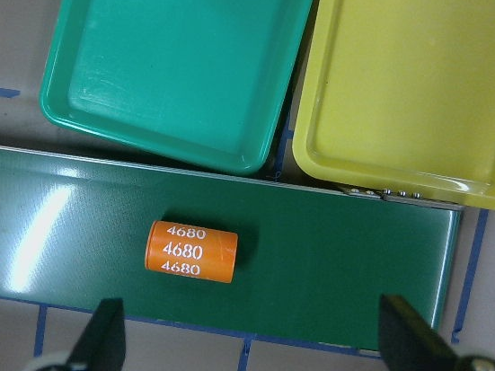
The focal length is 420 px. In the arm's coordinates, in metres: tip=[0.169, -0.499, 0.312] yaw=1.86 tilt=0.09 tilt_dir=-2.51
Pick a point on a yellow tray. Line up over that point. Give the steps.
Yellow tray: at (402, 105)
Spot straight below the gripper: (238, 208)
Gap right in the picture ≈ 0.182 m
Gap up in the picture ≈ 0.100 m
Picture right, in the arm's axes = (cos(yaw), sin(yaw)) = (cos(1.86), sin(1.86)) = (-0.285, 0.958)
Picture up, in the arm's axes = (-sin(yaw), cos(yaw)) = (-0.958, -0.285)
Move = gap right × picture right + gap up × picture up = 0.182 × (-0.285, 0.958) + 0.100 × (-0.958, -0.285) = (-0.148, 0.146) m
Goal = tip + move = (0.169, -0.499) + (-0.148, 0.146) = (0.021, -0.353) m
Distance to move = √((-0.148)² + 0.146²) = 0.208 m
Lined up to begin with (within 0.02 m)? 0.208 ≥ 0.02, so no
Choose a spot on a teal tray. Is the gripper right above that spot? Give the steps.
Teal tray: at (176, 40)
Spot straight below the gripper: (238, 208)
Gap right in the picture ≈ -0.063 m
Gap up in the picture ≈ 0.178 m
Picture right, in the arm's axes = (cos(yaw), sin(yaw)) = (cos(1.86), sin(1.86)) = (-0.285, 0.958)
Picture up, in the arm's axes = (-sin(yaw), cos(yaw)) = (-0.958, -0.285)
Move = gap right × picture right + gap up × picture up = -0.063 × (-0.285, 0.958) + 0.178 × (-0.958, -0.285) = (-0.153, -0.111) m
Goal = tip + move = (0.169, -0.499) + (-0.153, -0.111) = (0.016, -0.610) m
Distance to move = √((-0.153)² + (-0.111)²) = 0.189 m
Lined up (within 0.02 m)? 0.189 ≥ 0.02, so no
